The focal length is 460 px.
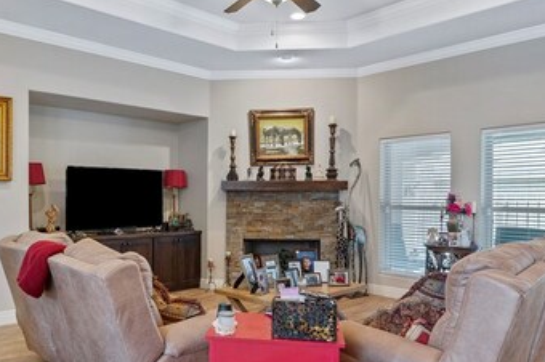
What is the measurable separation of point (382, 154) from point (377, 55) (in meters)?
1.24

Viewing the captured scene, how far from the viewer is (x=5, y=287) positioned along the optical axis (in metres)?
4.30

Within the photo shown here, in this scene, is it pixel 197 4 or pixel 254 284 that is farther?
pixel 197 4

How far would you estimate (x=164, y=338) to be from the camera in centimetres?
215

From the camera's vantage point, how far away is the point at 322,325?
6.02 ft

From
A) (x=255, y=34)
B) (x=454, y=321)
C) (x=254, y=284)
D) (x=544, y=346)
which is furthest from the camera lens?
(x=255, y=34)

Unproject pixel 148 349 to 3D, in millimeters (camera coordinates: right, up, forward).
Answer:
(-599, -812, 2086)

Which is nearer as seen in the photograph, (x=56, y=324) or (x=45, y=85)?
(x=56, y=324)

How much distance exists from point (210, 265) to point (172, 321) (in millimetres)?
3460

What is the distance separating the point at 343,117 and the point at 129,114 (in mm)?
2894

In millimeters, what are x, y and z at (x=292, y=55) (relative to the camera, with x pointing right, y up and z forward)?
(213, 1531, 5766)

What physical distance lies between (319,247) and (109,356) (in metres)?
4.32

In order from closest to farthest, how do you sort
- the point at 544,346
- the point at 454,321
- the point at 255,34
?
the point at 454,321
the point at 544,346
the point at 255,34

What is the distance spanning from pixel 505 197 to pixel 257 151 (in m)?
2.98

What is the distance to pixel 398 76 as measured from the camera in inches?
239

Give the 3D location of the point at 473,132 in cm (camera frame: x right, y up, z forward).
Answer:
(223, 53, 548)

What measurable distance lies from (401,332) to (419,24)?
3.52 metres

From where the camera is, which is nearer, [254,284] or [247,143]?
[254,284]

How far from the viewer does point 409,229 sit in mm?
5972

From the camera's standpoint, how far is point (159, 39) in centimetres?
500

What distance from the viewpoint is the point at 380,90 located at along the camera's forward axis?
622cm

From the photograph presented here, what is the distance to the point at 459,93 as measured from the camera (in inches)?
221

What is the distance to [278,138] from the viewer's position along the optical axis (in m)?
6.31
